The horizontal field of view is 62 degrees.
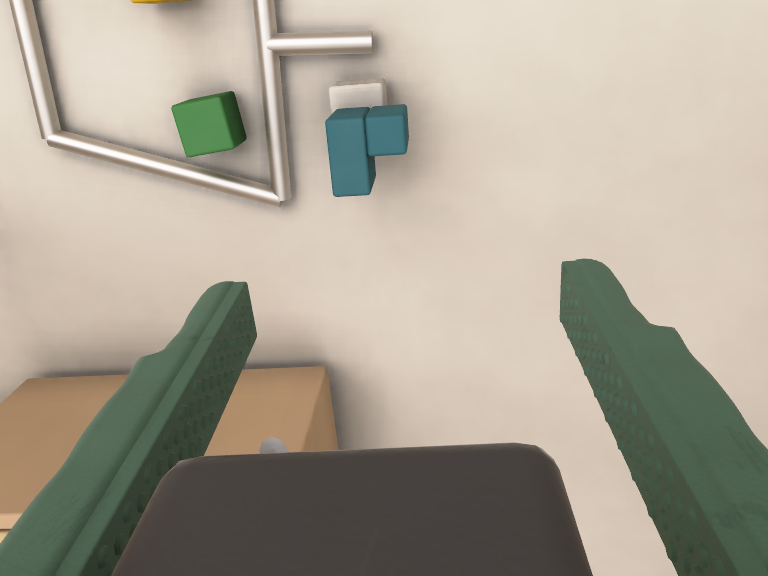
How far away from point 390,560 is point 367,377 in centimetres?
41.7

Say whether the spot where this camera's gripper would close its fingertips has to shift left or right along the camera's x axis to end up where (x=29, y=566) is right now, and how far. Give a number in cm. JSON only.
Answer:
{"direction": "left", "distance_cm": 5.1}

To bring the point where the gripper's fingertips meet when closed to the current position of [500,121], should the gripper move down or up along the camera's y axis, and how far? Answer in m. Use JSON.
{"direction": "up", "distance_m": 0.102}

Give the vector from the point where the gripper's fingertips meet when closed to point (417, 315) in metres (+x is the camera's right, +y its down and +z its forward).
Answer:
(0.017, 0.016, 0.264)

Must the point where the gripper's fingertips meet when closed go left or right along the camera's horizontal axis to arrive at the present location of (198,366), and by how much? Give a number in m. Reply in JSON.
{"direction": "left", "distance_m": 0.043}

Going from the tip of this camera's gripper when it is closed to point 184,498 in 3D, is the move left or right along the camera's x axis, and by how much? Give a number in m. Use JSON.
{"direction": "left", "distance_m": 0.020}

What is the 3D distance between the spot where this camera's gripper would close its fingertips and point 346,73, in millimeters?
244

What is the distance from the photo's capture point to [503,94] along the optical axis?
373 millimetres

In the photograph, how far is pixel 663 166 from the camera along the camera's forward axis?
38.3 centimetres

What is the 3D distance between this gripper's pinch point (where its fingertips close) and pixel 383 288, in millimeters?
258

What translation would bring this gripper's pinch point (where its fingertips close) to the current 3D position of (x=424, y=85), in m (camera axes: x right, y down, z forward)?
(0.018, -0.122, 0.205)

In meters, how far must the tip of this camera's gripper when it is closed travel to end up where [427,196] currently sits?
0.24

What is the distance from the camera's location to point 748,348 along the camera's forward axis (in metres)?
0.43

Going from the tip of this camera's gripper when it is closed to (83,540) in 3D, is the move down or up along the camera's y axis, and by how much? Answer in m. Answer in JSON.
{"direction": "down", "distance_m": 0.032}

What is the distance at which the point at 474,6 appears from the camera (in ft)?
1.17

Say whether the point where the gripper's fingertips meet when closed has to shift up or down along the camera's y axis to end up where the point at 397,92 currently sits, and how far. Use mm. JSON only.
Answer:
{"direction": "up", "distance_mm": 118}

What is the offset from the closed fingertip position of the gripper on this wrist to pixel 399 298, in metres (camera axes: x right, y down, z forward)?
(0.005, 0.004, 0.260)

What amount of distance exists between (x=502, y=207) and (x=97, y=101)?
0.26 meters

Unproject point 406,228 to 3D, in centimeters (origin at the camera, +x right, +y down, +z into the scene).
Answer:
(1.4, -3.8, 40.9)

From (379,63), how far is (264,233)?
12.9 cm
